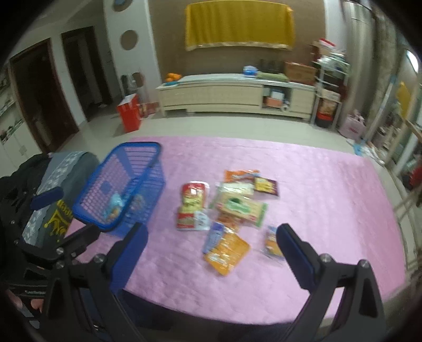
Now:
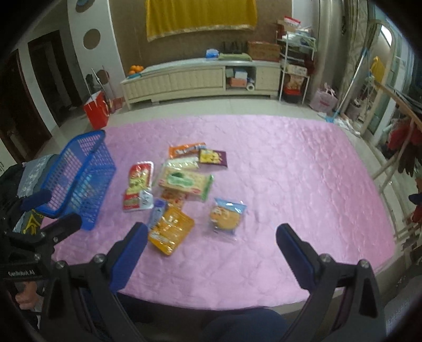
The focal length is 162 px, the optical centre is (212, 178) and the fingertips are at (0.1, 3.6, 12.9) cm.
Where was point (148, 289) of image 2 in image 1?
[201, 306]
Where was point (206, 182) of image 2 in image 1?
[261, 210]
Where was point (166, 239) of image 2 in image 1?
[224, 261]
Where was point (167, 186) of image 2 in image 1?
[225, 210]
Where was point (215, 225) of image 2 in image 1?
[269, 250]
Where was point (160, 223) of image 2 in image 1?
[219, 246]
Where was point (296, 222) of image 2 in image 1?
[331, 252]
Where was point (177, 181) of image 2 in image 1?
[236, 207]
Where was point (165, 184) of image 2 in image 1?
[223, 208]
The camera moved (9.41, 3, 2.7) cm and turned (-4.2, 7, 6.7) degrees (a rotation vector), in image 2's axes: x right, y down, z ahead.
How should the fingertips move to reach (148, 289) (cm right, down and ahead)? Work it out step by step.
In image 1: (201, 306)
Lens distortion: too large to triangulate
Depth ~ 23.1 cm
Right of the camera ~ -11.8 cm
Down from the camera ~ 20.8 cm
Offset = (right, down, depth) - fingertips = (-11.8, 20.8, 23.1) - (0.1, 3.6, 12.9) = (-11.9, 17.2, 10.2) cm
Between the fingers? no
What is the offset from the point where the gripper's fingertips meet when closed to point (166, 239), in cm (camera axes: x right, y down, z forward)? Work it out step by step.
In image 1: (224, 261)
Lens distortion: too large to triangulate
Depth ~ 28.3 cm
Right of the camera ~ -8.7 cm
Down from the camera ~ 11.7 cm
Offset = (right, down, depth) - fingertips = (-8.7, 11.7, 28.3) - (0.1, 3.6, 12.9) = (-8.8, 8.1, 15.4) cm
Between the fingers? no
